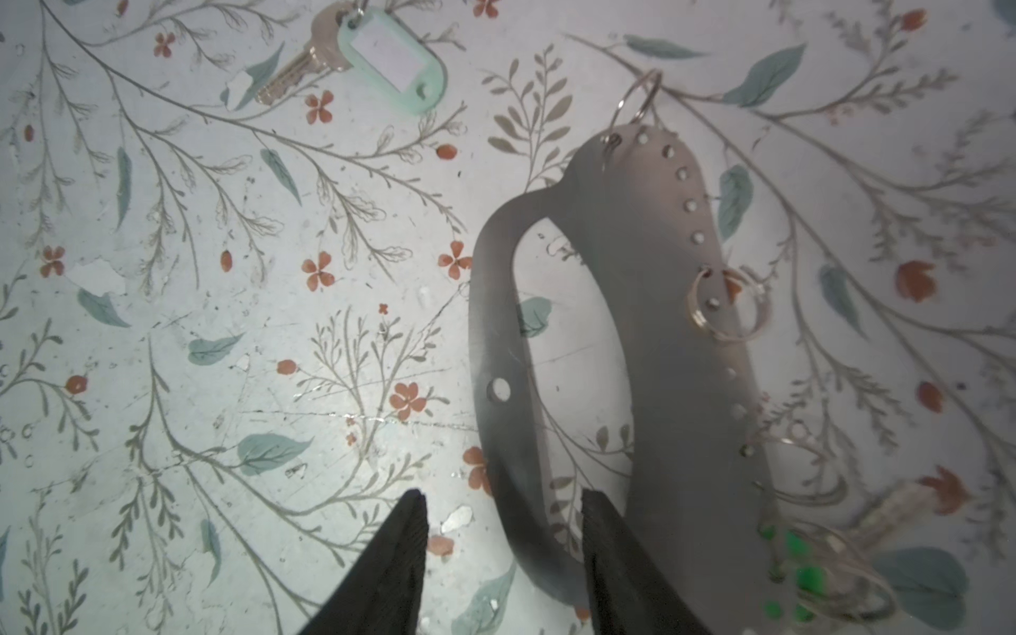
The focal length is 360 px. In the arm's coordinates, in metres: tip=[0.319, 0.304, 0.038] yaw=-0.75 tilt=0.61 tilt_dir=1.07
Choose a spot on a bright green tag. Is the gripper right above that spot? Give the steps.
Bright green tag: at (810, 581)
Going straight down, the gripper lands at: (513, 479)
Offset right in the image: about 0.086 m
Offset up in the image: about -0.024 m
Image right, in the arm's axes = (cos(yaw), sin(yaw)) = (cos(-0.75), sin(-0.75)) = (0.732, -0.682)
Image up, in the arm's axes = (-sin(yaw), cos(yaw)) = (0.682, 0.732)
Move = offset right * image right + offset up * image up = 0.086 * (0.732, -0.682) + (-0.024) * (0.682, 0.732) = (0.047, -0.076) m
New position = tip + move = (0.319, 0.304) + (0.047, -0.076) = (0.366, 0.228) m
Length of the move = sqrt(0.047^2 + (-0.076)^2) = 0.089 m
Lined up (within 0.02 m)? 0.089 >= 0.02, so no
